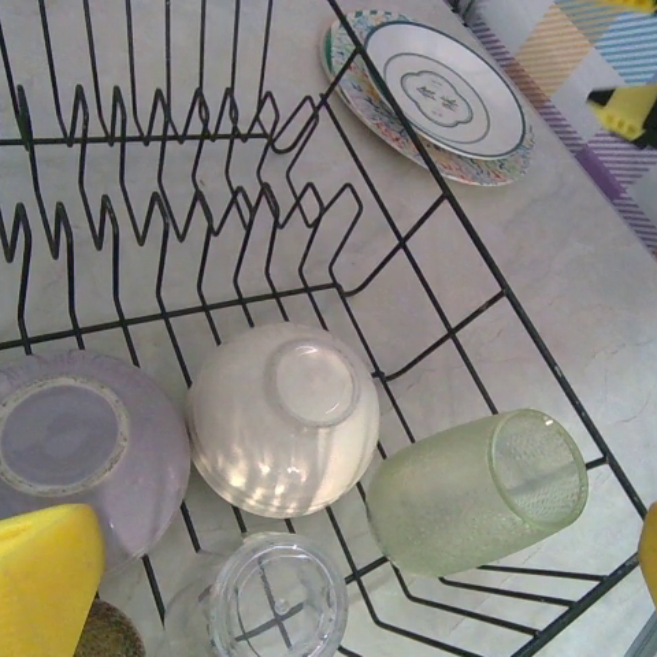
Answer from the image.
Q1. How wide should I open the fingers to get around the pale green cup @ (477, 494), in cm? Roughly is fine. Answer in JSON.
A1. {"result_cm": 6}

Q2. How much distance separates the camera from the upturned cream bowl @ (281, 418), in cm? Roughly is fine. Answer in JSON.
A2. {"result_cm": 26}

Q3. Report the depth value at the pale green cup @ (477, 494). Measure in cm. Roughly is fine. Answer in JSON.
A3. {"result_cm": 25}

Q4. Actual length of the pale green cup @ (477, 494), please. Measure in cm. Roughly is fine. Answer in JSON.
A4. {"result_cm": 12}

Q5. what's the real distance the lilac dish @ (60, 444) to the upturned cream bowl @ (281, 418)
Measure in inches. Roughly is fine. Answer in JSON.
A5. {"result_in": 4}

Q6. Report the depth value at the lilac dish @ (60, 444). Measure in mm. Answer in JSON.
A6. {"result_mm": 214}

